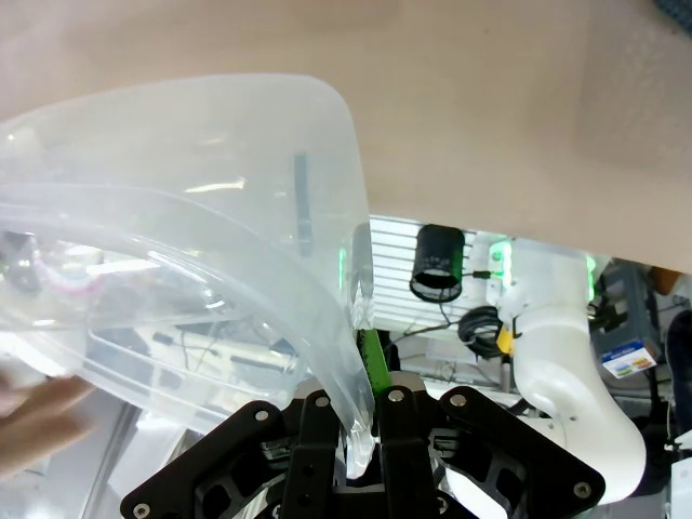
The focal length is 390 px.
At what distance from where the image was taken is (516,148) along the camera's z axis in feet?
1.05

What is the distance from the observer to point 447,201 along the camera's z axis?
0.39m

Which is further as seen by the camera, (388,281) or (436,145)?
(388,281)

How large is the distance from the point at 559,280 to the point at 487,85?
1.039ft

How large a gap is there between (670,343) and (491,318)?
168.2 cm

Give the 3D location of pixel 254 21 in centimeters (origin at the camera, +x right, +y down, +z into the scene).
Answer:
(-7.7, -20.5, 27.7)

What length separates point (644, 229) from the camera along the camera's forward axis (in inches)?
13.33

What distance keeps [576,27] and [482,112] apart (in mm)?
113

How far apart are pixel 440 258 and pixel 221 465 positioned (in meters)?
0.52

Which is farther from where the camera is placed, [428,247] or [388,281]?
[388,281]

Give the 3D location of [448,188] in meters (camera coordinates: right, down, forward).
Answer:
(0.101, -0.078, 0.375)

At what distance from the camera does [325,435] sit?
96 mm

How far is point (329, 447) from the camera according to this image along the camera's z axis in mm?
92

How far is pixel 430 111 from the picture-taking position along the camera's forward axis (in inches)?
12.38

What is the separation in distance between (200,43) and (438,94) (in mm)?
217

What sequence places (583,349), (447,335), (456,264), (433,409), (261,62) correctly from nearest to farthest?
1. (433,409)
2. (261,62)
3. (583,349)
4. (456,264)
5. (447,335)

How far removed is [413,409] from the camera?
4.03 inches

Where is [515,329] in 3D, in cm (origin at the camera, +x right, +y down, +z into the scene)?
(22.5, 8.3, 48.7)

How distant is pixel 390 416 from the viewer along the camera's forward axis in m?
0.10

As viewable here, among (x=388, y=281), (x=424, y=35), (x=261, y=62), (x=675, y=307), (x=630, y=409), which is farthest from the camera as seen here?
(x=630, y=409)

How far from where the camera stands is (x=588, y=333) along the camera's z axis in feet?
1.45

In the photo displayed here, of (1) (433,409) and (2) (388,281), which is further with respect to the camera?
(2) (388,281)

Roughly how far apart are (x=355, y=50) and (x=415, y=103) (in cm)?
6.8
